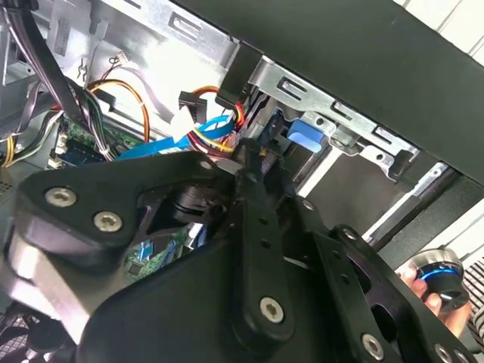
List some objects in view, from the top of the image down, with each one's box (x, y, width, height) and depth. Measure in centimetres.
1. black cable bundle: [0, 0, 83, 123]; 14.4 cm
2. orange wire: [90, 79, 60, 63]; 27.3 cm
3. black cable bundle: [67, 79, 52, 82]; 22.2 cm
4. black cable connector: [178, 92, 29, 33]; 15.8 cm
5. black cable bundle: [14, 111, 43, 49]; 30.4 cm
6. blue flat cable: [117, 116, 117, 44]; 19.5 cm
7. blue plastic latch: [287, 119, 37, 34]; 13.6 cm
8. green circuit board: [67, 122, 75, 27]; 30.0 cm
9. green circuit board: [123, 227, 66, 57]; 40.3 cm

